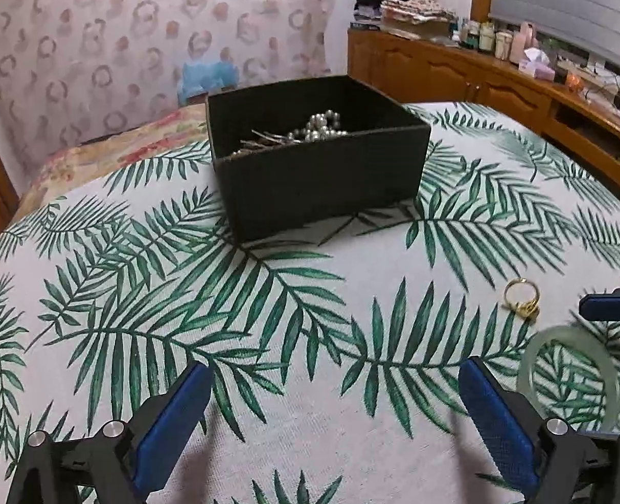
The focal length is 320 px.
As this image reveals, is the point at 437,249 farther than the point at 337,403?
Yes

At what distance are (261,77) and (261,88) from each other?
74.27 inches

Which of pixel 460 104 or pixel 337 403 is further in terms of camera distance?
pixel 460 104

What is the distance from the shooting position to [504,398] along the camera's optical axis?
74mm

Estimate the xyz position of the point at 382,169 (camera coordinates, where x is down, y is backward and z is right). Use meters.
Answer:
(-0.050, -0.181, 0.043)

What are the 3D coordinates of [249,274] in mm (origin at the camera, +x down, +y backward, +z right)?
(12, -169, -33)

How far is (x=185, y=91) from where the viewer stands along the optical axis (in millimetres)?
1639

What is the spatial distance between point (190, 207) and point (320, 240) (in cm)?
10.1

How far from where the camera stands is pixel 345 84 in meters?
0.250

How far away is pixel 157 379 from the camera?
127mm

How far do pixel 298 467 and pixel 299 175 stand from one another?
0.139 metres

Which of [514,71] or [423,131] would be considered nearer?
[423,131]

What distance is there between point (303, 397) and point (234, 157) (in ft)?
0.374

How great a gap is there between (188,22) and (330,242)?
1991mm

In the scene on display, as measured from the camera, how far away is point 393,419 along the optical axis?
0.366 feet

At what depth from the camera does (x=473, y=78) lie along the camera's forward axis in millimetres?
1116

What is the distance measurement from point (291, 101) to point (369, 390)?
232 millimetres

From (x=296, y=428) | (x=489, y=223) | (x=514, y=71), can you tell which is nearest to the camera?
(x=296, y=428)

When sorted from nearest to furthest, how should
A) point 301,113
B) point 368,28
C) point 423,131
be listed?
1. point 423,131
2. point 301,113
3. point 368,28

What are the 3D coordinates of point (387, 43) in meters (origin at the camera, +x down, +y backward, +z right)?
(-1.245, -1.524, 0.422)

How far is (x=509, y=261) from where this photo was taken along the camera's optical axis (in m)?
0.167

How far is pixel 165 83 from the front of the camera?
5.233ft

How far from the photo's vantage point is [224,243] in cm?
18.7
